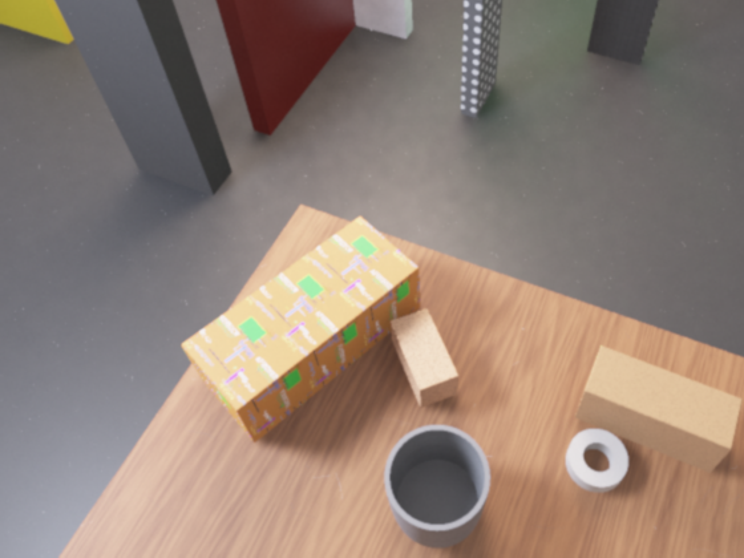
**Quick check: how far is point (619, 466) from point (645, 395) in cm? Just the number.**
8

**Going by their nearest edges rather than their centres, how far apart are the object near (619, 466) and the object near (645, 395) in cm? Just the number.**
1

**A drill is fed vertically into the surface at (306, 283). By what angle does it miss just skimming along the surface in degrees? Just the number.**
90

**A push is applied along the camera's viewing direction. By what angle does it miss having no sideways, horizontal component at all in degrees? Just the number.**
33

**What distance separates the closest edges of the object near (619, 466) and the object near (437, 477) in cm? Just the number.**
9

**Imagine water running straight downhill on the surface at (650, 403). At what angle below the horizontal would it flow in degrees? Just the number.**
0

